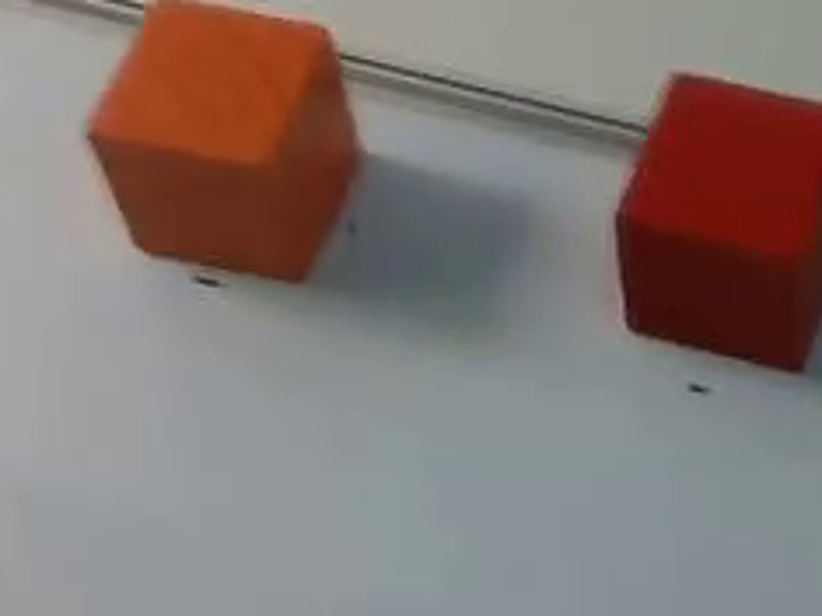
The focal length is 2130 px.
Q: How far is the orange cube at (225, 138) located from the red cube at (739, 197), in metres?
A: About 0.132 metres
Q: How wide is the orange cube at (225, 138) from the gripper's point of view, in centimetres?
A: About 7.2 centimetres
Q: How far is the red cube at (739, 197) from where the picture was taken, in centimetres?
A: About 51.6 centimetres
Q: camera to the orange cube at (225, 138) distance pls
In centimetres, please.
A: About 53.7 centimetres
